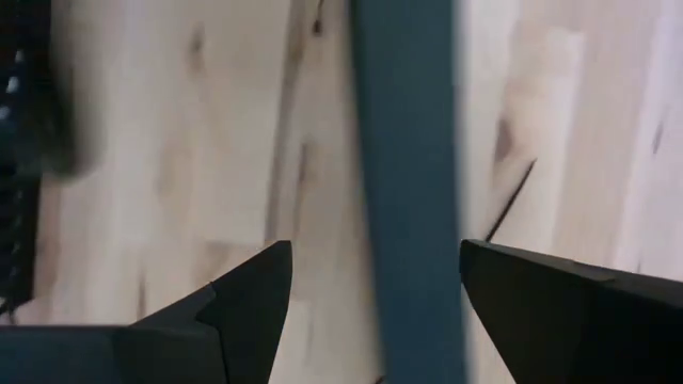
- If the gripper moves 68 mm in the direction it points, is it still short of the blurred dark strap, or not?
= yes
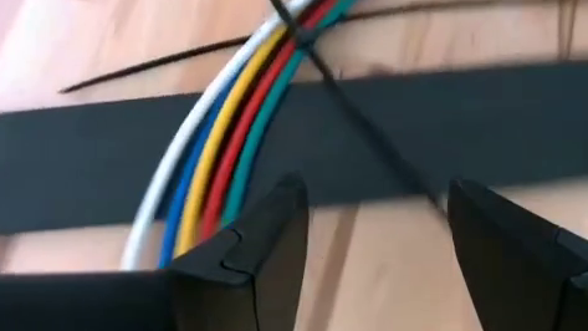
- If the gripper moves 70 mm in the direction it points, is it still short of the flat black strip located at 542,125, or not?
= no
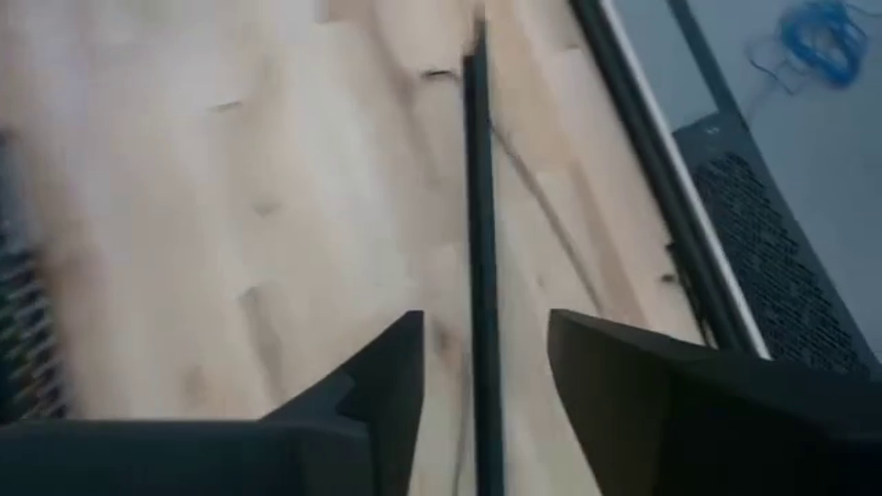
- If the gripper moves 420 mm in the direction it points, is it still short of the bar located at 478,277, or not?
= no
